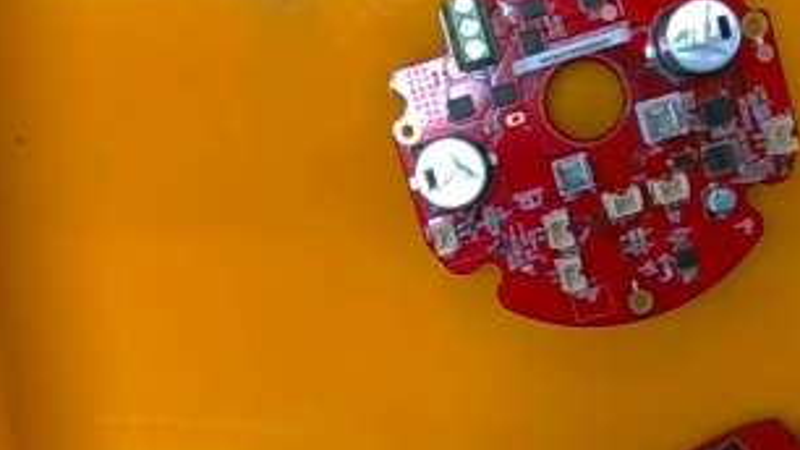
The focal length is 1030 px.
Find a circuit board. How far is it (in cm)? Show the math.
Position in the image: (704, 92)
Edges: (407, 177), (785, 83)
Size in pixels = √((785 - 407)² + (177 - 83)²) = 390 px
Actual size ≈ 9.1 cm
Distance from the camera = focal length × actual size / size in pixels = 1030 × 9.1 / 390 = 24.0 cm
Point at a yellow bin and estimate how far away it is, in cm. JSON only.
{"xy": [150, 364], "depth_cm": 27.5}
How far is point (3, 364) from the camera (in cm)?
27.4
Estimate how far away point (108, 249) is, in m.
0.264
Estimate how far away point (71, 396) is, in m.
0.279
